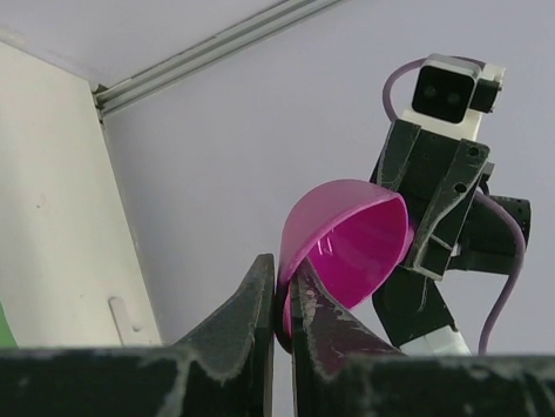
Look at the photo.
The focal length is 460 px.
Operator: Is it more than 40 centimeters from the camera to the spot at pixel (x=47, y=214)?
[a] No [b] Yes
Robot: [b]
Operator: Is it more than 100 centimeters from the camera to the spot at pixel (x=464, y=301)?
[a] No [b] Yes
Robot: [a]
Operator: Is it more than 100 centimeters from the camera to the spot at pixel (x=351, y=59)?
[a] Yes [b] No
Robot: [b]
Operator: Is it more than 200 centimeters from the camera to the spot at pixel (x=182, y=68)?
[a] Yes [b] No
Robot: [b]
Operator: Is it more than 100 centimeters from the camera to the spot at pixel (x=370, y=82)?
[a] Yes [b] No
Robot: [b]
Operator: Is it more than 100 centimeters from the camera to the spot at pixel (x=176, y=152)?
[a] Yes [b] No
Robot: [b]
